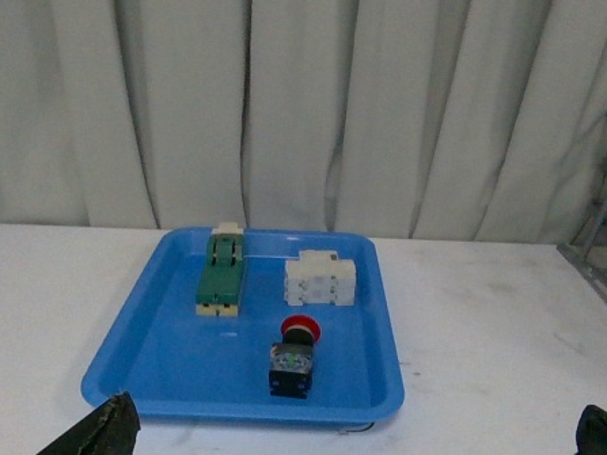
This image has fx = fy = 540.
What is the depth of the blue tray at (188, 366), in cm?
51.1
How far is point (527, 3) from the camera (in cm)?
57.1
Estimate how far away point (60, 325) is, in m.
0.555
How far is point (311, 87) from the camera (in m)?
0.614
